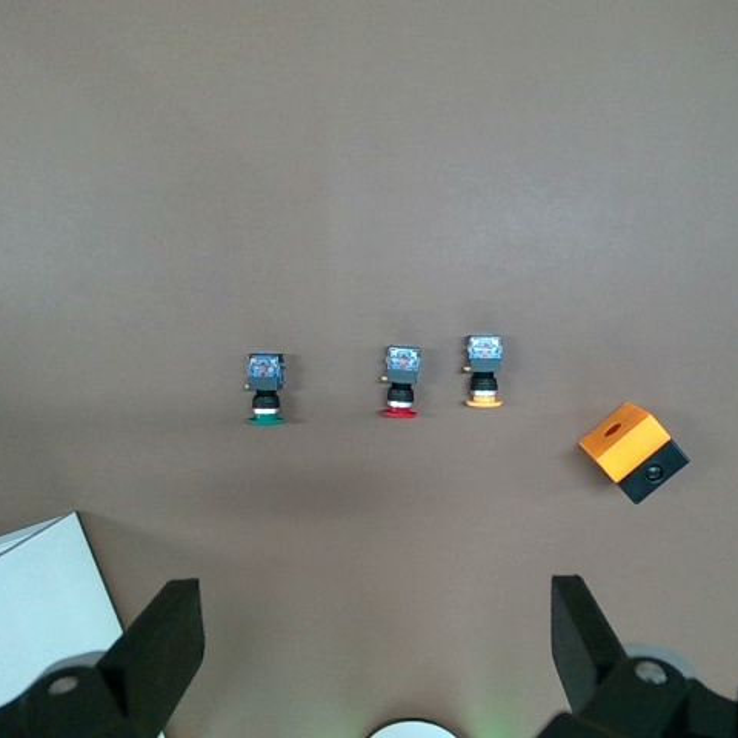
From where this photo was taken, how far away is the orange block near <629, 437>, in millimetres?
595 millimetres
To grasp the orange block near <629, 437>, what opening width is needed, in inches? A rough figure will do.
3 inches
